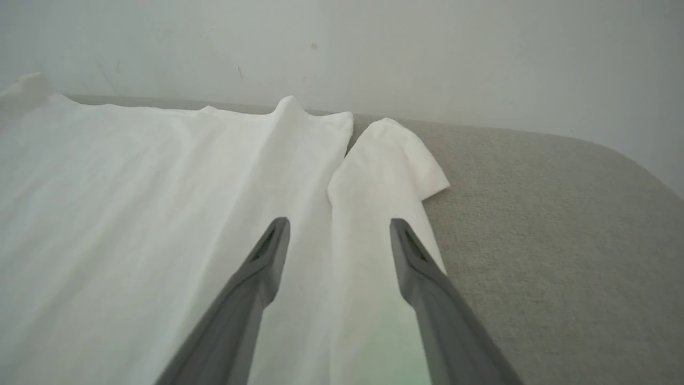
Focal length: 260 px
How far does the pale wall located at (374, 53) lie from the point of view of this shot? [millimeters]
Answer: The camera sees the pale wall located at (374, 53) at a depth of 387mm.
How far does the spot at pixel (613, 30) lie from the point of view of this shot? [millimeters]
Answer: From the lens, the spot at pixel (613, 30) is about 325mm away.
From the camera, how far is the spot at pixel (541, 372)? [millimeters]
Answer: From where the picture was taken, the spot at pixel (541, 372) is about 109mm away.
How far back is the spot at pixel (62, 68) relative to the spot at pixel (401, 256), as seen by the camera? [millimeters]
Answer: Seen from the camera, the spot at pixel (62, 68) lies further off than the spot at pixel (401, 256) by about 372mm.
